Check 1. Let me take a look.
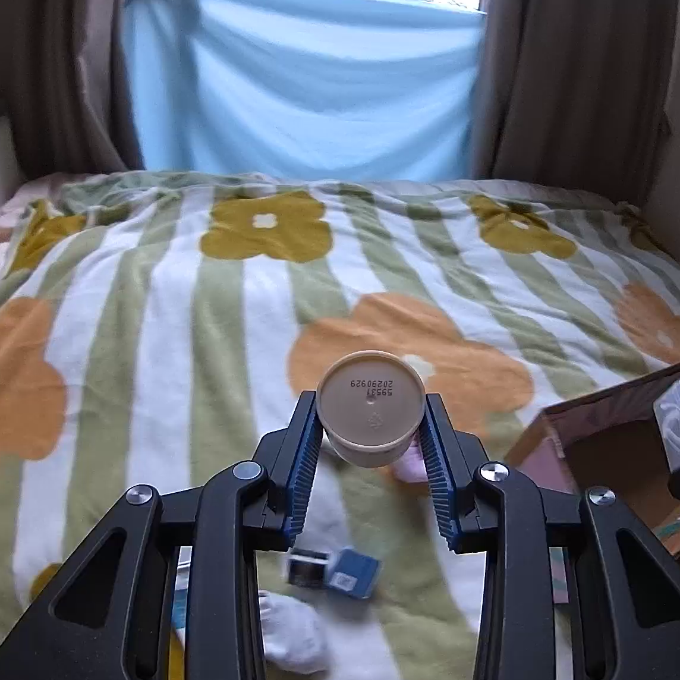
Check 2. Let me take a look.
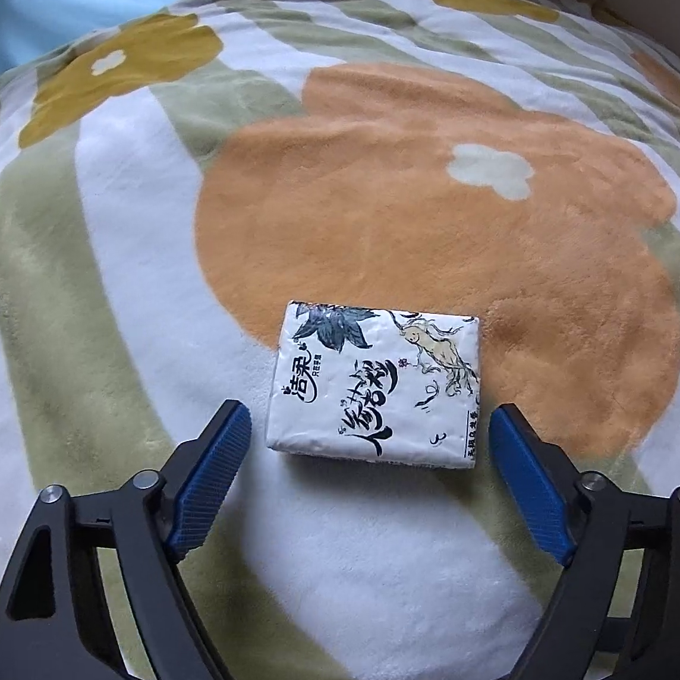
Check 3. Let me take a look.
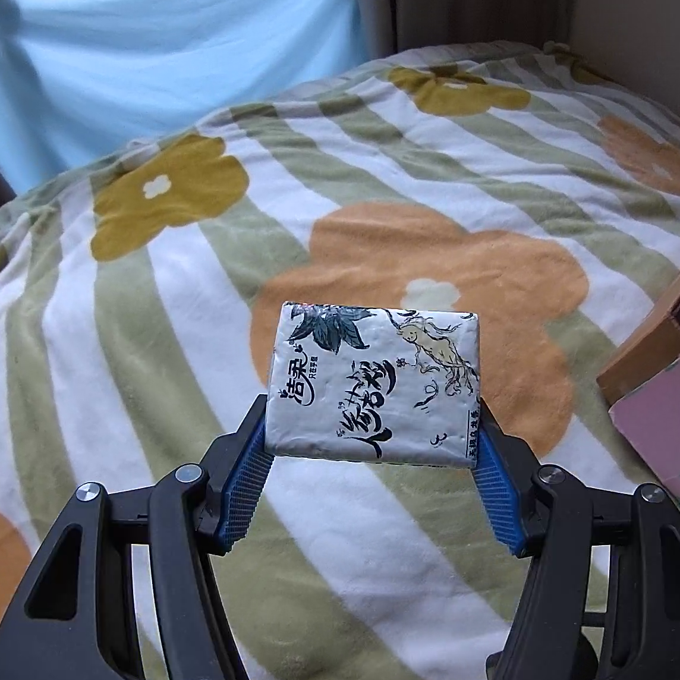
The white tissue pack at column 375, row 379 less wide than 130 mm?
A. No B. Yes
B
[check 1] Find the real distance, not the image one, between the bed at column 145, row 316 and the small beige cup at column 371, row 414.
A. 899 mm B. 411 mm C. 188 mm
B
